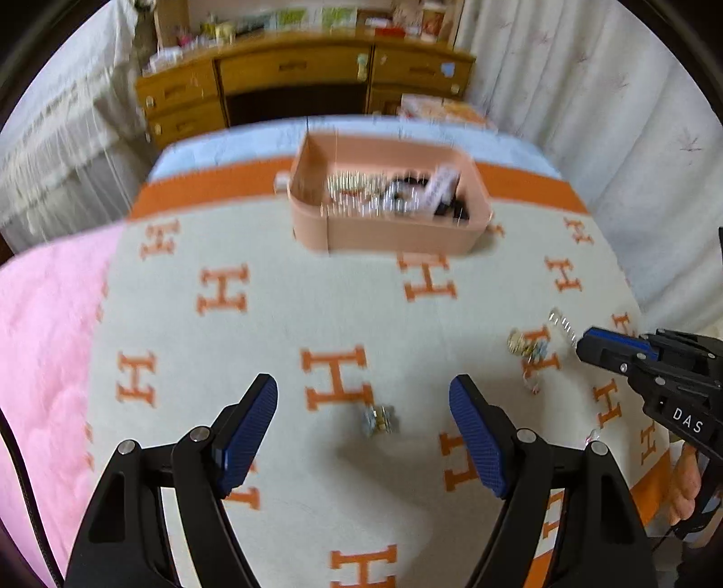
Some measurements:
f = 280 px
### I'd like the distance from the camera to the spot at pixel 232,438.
0.071 meters

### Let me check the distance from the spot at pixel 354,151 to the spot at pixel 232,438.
0.294 meters

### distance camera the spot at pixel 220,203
0.260 meters

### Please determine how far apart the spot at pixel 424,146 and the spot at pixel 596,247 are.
0.281 meters

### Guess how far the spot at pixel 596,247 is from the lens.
0.282 meters

